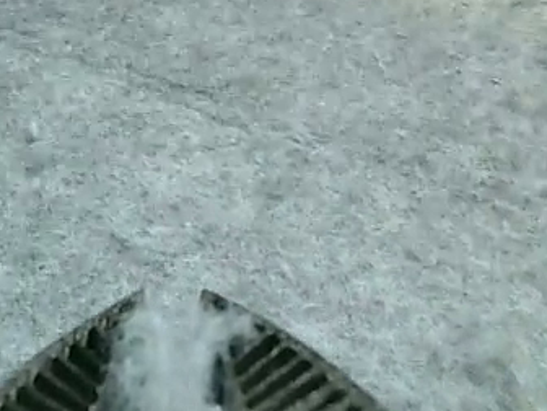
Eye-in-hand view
depth reading for the spot at (259, 119) - 0.25 m.
the spot at (51, 312) range from camera - 0.21 m.
the spot at (21, 5) distance from viewpoint - 0.27 m.
the spot at (111, 335)/the spot at (536, 340) farther from lens - The spot at (536, 340).
3D dist the spot at (51, 312) to the spot at (111, 335) - 0.10 m.
range to the spot at (5, 193) - 0.23 m.
depth of the spot at (471, 263) - 0.22 m.
